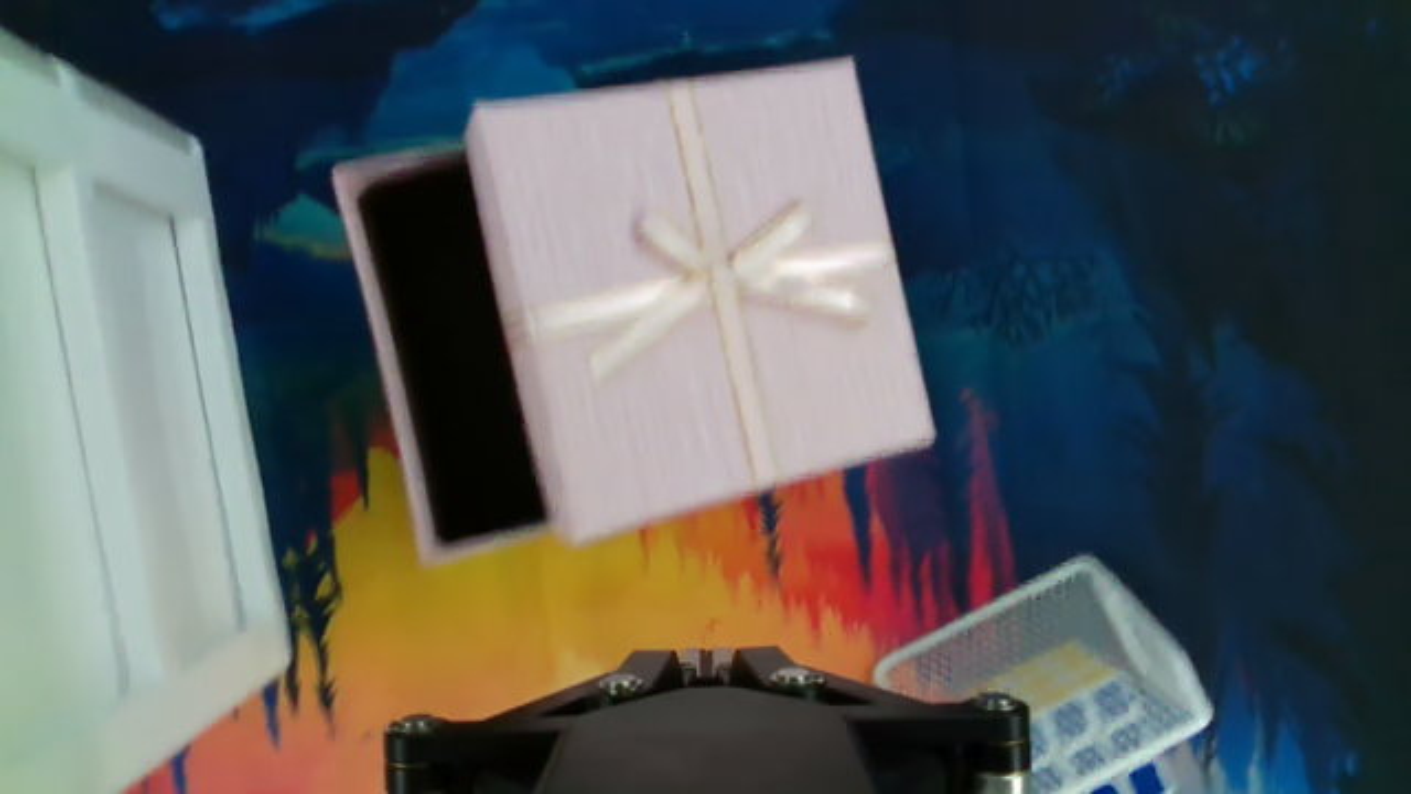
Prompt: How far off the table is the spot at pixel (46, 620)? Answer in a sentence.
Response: Its height is 149 mm.

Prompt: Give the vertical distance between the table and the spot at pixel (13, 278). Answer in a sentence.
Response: It's 127 mm up.

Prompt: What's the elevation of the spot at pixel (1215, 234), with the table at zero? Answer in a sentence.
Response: It's 0 mm up.

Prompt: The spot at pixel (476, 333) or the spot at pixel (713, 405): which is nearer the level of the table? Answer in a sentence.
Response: The spot at pixel (476, 333) is lower.

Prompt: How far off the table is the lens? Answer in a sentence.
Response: The camera is at 445 mm.

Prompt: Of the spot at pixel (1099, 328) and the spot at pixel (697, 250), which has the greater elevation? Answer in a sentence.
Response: The spot at pixel (697, 250) is higher.

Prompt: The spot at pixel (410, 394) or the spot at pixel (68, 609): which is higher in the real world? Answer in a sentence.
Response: It's the spot at pixel (68, 609).

